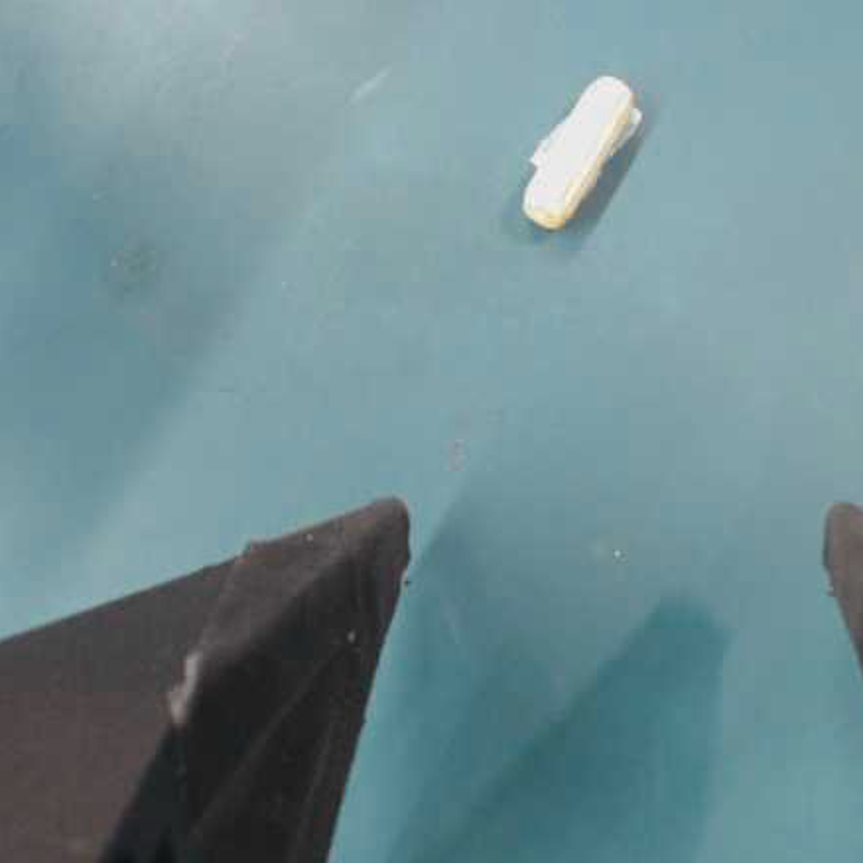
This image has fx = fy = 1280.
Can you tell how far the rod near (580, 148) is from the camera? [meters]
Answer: 0.190
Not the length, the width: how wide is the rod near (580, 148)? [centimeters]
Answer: 1.0
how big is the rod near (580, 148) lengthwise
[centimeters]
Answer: 2.6
